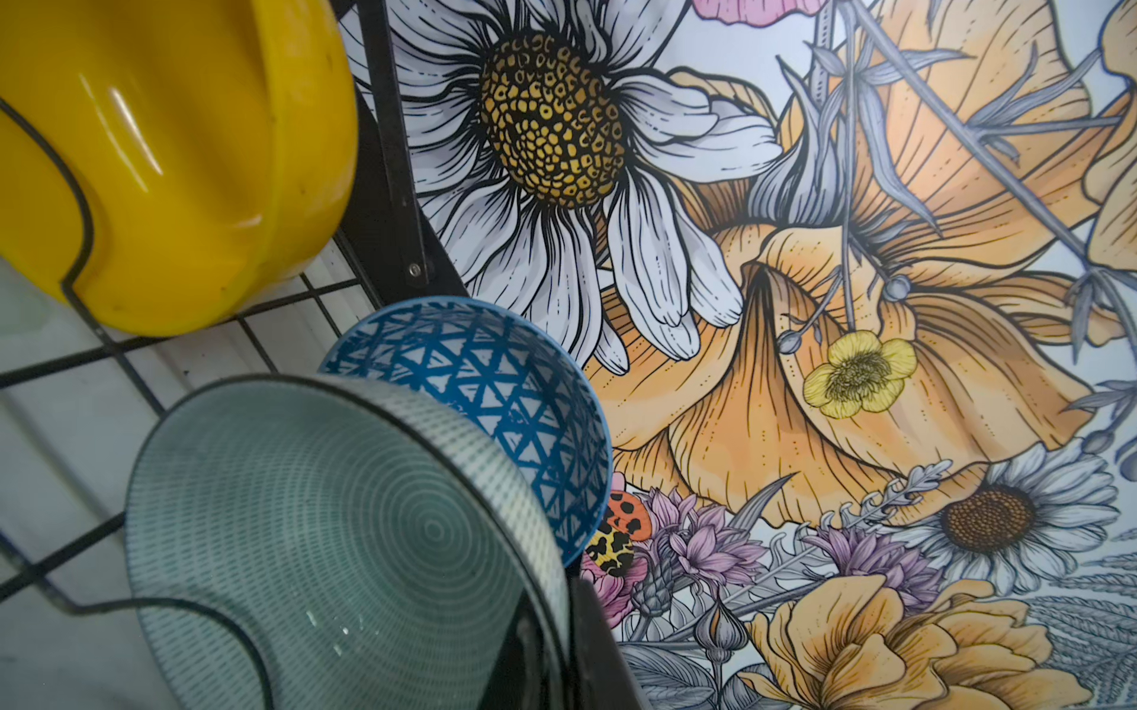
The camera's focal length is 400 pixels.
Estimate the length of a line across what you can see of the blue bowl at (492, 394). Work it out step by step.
Actual size ~ 10.1 cm
Edge pixels: (379, 310), (608, 493)
Size in the image = sqrt((608 - 379)**2 + (493 - 310)**2) = 293 px
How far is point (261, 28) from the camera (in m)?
0.071
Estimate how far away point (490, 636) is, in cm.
10.8
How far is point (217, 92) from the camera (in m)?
0.111
